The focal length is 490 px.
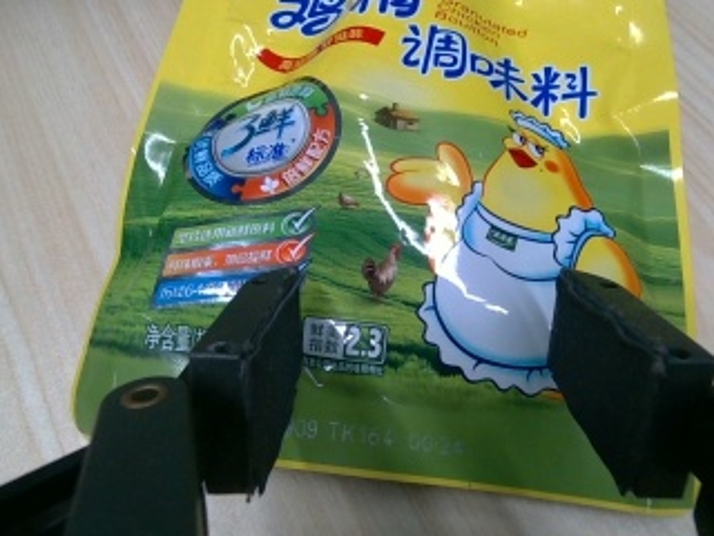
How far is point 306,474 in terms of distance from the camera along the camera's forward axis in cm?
11.2

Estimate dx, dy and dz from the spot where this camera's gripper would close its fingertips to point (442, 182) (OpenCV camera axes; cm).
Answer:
(0.7, -2.9, 0.4)

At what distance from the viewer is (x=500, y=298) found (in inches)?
4.16

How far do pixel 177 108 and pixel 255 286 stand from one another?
79 millimetres

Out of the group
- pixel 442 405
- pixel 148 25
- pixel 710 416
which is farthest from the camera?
pixel 148 25

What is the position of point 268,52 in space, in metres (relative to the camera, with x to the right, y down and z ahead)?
(-0.025, -0.063, 0.142)

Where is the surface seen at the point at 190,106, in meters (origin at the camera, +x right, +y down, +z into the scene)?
(-0.046, -0.045, 0.137)

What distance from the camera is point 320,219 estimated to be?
0.112 metres

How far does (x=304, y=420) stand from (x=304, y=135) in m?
0.068

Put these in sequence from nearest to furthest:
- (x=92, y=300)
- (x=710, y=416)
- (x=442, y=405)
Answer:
(x=710, y=416)
(x=442, y=405)
(x=92, y=300)

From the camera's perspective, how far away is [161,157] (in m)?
0.132

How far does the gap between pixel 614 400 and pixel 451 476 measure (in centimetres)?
4.3

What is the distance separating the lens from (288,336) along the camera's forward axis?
8.3 centimetres

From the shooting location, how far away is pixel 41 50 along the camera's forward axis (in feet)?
0.557

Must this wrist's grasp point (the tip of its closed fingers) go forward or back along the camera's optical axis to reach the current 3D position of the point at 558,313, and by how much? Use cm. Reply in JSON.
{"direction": "back", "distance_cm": 2.6}

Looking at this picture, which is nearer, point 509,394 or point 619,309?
point 619,309

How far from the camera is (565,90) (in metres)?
0.138

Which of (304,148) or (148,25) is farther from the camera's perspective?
(148,25)

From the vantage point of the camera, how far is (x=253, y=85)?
0.450 feet

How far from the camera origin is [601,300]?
0.247ft

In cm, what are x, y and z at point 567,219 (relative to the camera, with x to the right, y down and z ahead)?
(5.2, -1.2, 11.6)

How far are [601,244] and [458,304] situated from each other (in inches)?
1.58

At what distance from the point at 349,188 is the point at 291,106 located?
3.0cm

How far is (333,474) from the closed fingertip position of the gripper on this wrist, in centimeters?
4.4

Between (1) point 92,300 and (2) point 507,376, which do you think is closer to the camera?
(2) point 507,376

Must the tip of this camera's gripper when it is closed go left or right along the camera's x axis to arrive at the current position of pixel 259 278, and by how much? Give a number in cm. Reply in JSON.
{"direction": "left", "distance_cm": 3.1}

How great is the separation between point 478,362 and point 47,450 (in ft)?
0.334
